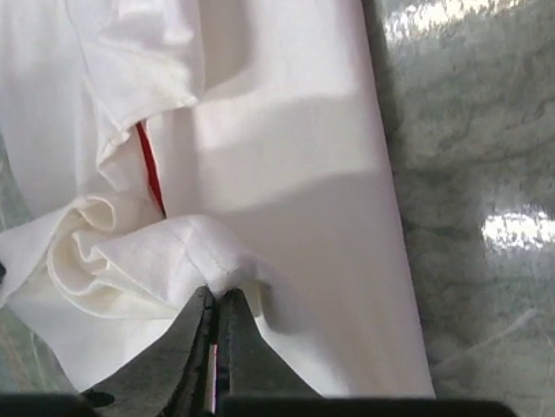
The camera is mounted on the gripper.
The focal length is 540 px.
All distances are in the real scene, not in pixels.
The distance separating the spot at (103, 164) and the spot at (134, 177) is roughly 1.7 centimetres.
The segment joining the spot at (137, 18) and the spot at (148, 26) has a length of 1.1 centimetres.
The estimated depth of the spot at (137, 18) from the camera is 21.3 centimetres.
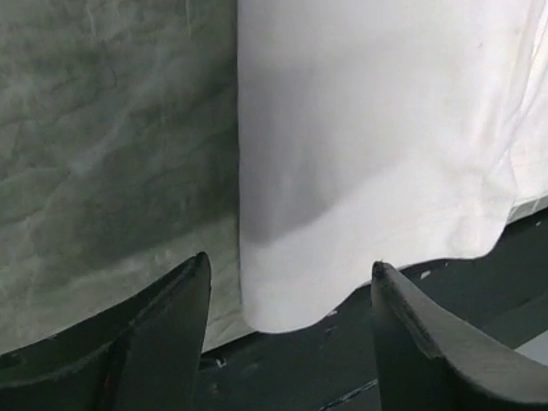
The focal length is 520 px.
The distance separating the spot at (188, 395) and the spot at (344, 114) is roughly 9.8 centimetres.
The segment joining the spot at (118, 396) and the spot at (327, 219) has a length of 11.9 centimetres.
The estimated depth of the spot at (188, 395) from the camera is 12.9 centimetres.
